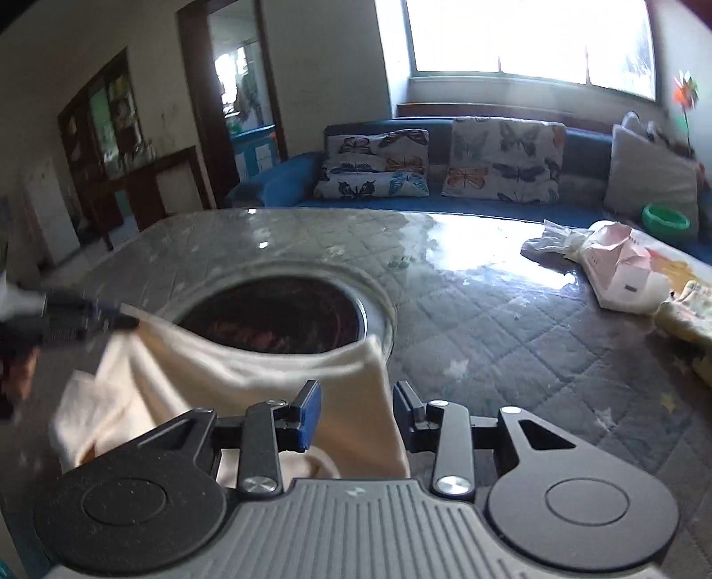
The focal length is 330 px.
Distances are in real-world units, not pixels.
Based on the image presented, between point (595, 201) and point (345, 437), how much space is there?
181.7cm

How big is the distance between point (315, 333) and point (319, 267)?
0.128m

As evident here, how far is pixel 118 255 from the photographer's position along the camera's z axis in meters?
0.604

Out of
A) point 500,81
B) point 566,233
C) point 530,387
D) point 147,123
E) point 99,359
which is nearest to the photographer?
point 530,387

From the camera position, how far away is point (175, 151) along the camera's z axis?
8.007 feet

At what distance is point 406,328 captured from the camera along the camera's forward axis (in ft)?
0.967

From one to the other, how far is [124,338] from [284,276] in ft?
0.684

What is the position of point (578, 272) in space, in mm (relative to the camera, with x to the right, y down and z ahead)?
(266, -42, 331)

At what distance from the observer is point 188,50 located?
181.5 cm

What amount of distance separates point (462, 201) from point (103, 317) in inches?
60.65

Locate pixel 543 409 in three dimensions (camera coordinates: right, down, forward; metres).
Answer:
(0.133, 0.073, 0.200)

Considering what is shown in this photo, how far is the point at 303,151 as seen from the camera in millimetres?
2081

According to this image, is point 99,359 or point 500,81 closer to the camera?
point 99,359

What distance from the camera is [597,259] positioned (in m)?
0.293

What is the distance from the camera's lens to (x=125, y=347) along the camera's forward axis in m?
0.247

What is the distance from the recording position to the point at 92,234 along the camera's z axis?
3.522 m

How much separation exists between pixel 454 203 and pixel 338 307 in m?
1.330

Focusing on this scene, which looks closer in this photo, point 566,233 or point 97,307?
point 97,307

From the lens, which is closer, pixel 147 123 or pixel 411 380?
pixel 411 380

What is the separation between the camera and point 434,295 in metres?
0.330

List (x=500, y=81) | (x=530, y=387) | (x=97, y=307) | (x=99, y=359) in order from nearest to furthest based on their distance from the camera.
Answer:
(x=530, y=387) → (x=97, y=307) → (x=99, y=359) → (x=500, y=81)

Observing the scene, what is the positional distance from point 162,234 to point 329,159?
4.473 feet

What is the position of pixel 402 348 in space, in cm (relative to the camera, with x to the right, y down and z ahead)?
(3.8, 3.4, 27.5)
